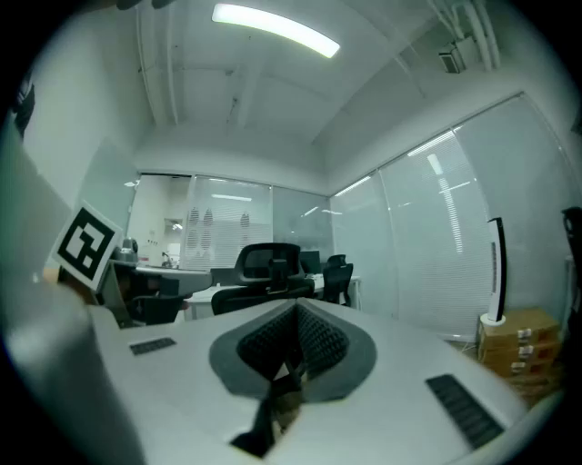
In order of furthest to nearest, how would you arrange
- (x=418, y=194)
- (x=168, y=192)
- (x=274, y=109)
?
(x=168, y=192)
(x=274, y=109)
(x=418, y=194)

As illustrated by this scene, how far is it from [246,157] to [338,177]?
1801 millimetres

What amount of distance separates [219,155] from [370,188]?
2550 millimetres

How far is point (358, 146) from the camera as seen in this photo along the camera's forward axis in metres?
2.112

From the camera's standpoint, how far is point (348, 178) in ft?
7.744

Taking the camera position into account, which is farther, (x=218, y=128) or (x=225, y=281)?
(x=218, y=128)

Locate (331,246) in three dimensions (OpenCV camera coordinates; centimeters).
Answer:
(73.5, 31.6, 266.6)

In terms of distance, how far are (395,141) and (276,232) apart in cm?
230.6

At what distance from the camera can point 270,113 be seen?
2.094 meters

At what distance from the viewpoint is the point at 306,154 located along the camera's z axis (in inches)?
112.39

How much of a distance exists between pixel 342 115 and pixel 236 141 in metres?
2.246

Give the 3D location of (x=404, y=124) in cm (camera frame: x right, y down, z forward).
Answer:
(155.9, -150.9, 133.9)

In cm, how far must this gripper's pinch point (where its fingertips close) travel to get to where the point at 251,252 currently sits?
50.0

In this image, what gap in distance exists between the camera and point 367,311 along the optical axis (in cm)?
181.8

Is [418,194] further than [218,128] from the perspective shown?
No

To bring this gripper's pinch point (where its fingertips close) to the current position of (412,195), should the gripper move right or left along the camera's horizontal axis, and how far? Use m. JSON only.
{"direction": "right", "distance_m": 1.502}

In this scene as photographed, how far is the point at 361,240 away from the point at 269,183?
181.9 cm

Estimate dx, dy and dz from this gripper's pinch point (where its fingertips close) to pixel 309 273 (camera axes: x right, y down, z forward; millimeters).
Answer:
(253, 650, 2061)

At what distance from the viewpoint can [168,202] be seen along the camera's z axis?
2.641 metres

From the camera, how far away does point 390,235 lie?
65.63 inches

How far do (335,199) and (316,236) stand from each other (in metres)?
0.877

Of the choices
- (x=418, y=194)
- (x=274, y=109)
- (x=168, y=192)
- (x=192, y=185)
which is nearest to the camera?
(x=418, y=194)

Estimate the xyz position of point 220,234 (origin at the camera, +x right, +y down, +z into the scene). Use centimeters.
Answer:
(-107.1, 5.9, 184.6)

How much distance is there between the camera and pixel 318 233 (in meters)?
2.584

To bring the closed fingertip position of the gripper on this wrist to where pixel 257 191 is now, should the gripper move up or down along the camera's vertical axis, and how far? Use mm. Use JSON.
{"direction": "up", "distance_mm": 717}

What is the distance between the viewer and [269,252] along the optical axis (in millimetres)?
593
